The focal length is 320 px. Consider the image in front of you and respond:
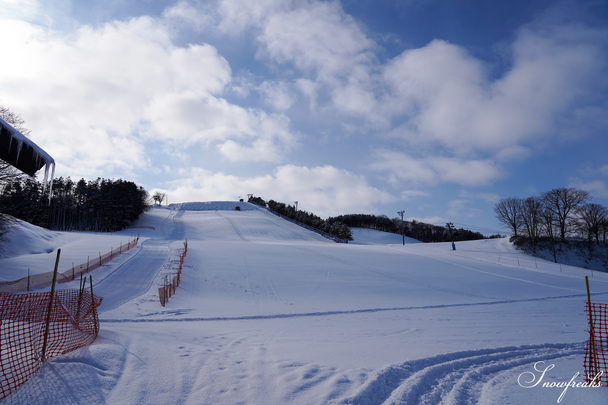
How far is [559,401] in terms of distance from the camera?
455 centimetres

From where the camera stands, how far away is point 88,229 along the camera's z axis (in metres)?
64.1

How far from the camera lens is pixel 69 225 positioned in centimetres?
6556

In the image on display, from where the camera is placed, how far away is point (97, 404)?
146 inches

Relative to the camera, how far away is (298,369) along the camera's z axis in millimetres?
5098

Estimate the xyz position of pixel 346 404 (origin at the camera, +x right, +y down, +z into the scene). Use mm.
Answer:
(555, 2613, 4074)

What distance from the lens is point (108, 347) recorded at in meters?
5.32

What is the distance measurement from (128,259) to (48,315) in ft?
64.6

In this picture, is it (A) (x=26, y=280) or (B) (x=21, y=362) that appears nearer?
(B) (x=21, y=362)

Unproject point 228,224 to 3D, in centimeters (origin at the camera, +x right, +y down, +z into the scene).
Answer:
(-1495, 434, 6266)

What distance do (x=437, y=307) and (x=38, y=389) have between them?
569 inches

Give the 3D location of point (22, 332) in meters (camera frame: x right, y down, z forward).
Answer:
(-5.23, 2.42, 5.87)

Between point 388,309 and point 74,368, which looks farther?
point 388,309

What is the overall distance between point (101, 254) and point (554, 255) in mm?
54142

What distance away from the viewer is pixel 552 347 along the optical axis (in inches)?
284

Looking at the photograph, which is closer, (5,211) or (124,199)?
(5,211)

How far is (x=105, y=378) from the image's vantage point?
170 inches

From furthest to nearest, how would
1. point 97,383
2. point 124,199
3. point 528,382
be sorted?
point 124,199 → point 528,382 → point 97,383

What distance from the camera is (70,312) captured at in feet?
25.5

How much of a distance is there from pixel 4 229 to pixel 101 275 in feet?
20.9

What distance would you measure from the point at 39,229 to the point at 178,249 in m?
16.3

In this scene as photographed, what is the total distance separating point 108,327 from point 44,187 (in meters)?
3.97

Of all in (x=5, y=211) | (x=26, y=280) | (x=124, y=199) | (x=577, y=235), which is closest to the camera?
(x=26, y=280)
